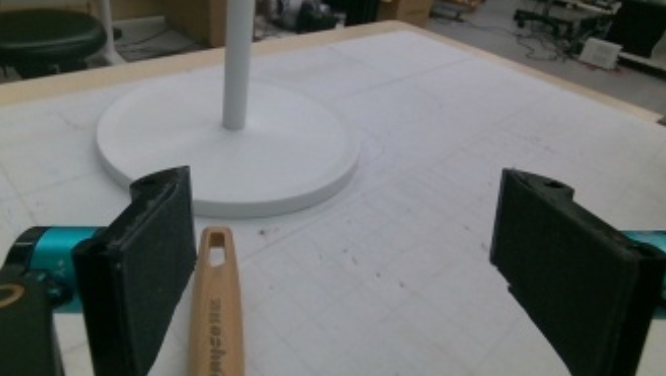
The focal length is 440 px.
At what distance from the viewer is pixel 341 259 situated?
0.267m

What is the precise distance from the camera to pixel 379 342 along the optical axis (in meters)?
0.224

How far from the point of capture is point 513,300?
10.36 inches

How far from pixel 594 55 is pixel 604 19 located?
0.517 meters

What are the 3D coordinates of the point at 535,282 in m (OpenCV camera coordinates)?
(0.041, 0.019, 0.092)

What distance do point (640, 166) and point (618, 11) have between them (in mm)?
3262

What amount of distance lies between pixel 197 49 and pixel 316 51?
73.23 inches

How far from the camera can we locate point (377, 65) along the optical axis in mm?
552

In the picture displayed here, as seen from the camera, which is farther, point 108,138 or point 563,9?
point 563,9

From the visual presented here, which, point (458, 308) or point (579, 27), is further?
point (579, 27)

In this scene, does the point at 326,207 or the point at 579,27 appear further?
the point at 579,27

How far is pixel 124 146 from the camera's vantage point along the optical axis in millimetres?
307

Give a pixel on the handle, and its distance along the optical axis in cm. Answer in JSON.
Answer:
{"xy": [213, 336], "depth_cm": 18.5}

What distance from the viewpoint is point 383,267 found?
0.874 feet

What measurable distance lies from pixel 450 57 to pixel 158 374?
1.832 ft

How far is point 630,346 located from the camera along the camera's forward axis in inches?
2.84

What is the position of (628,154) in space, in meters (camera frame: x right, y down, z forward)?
(0.289, -0.033, 0.450)

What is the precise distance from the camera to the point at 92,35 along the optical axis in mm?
1046
